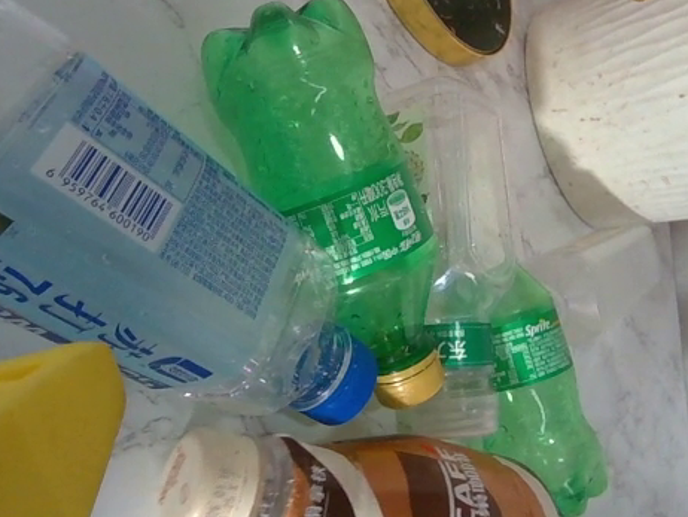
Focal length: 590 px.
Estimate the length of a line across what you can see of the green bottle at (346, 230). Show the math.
True span ~ 15.9 cm
Edges: (267, 5), (408, 406)
Span in pixels = sqrt((408 - 267)**2 + (406 - 5)**2) = 425 px
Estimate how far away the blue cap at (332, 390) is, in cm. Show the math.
True span ~ 3.0 cm
Edges: (318, 420), (358, 340)
Span in pixels = sqrt((358 - 318)**2 + (420 - 340)**2) = 89 px
Distance = focal length * true span / span in pixels = 590 * 3.0 / 89 = 19.9 cm
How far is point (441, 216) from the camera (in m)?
0.254
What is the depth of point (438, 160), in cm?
26.5
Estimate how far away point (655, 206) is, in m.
0.473
